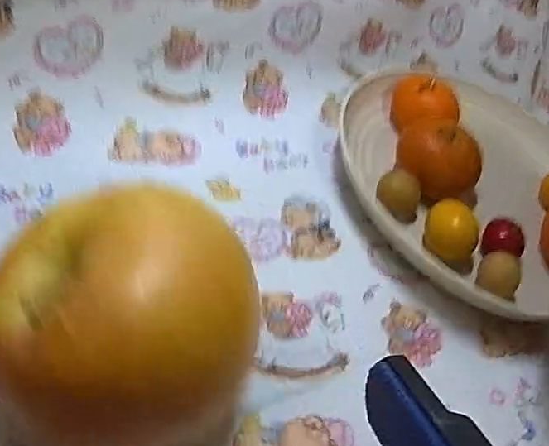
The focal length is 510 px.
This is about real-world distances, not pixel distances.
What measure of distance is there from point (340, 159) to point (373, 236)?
0.184ft

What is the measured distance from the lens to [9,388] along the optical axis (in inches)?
4.02

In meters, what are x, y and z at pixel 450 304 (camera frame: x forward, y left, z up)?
(0.241, -0.089, -0.040)

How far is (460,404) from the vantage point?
20.7 cm

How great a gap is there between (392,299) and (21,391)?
0.577 ft

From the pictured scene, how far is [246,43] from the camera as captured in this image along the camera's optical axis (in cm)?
27.9

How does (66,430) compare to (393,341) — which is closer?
(66,430)

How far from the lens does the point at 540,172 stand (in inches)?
12.78

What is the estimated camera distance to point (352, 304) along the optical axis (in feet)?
0.75

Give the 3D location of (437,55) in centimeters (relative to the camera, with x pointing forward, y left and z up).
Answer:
(35.3, -12.6, 12.1)

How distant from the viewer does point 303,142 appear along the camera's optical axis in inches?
11.66

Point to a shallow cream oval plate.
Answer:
(364,159)

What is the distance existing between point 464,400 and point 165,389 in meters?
0.16

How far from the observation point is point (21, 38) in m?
0.21

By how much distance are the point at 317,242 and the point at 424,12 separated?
0.643 feet

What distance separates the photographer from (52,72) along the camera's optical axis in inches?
9.20

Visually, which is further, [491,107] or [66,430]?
[491,107]

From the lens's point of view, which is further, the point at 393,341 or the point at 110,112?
the point at 110,112
